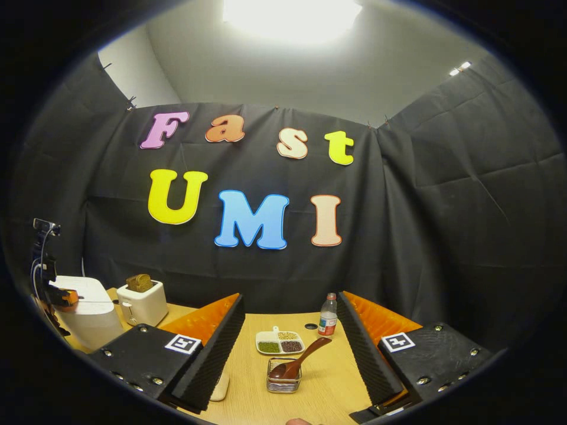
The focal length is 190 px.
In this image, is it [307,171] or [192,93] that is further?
[192,93]

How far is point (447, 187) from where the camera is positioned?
0.607m

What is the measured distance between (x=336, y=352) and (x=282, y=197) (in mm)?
804

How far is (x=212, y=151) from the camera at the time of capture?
0.935 metres

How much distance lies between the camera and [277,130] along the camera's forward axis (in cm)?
105.8

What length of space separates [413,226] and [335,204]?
43.0cm

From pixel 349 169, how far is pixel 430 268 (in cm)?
77.6

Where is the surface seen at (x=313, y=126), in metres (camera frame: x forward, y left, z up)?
(1.128, -0.193, 0.652)

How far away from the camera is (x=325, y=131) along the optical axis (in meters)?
1.137

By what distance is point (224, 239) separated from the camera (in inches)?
33.45

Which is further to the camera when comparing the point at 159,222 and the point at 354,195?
the point at 354,195

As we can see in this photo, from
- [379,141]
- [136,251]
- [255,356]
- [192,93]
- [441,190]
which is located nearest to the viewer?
[255,356]

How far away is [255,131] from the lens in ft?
3.351

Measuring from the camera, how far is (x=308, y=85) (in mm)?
1811

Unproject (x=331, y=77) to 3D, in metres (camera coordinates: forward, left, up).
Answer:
(1.613, -0.531, 1.799)

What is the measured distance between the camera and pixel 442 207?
62.0 cm

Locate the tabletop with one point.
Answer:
(324,383)

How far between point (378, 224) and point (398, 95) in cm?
210.0
